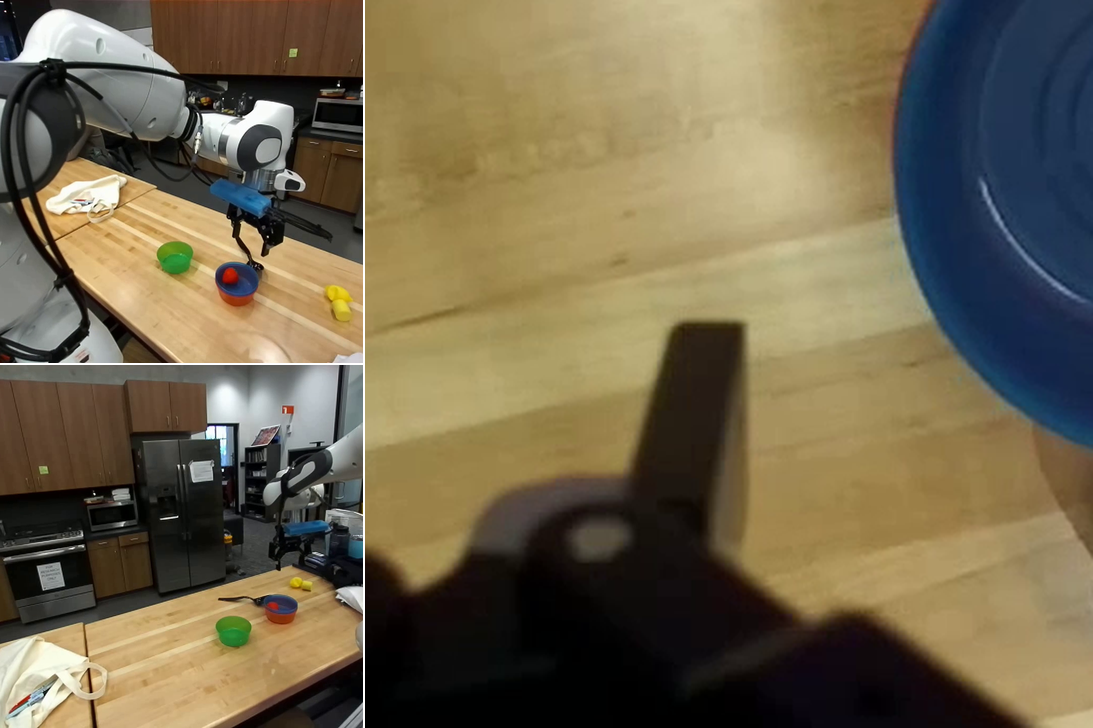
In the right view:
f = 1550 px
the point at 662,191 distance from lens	34.7 cm
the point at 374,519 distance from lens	37.8 cm
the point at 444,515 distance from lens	37.6 cm
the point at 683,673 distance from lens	9.8 cm
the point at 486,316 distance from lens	36.0 cm
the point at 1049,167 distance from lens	31.9 cm
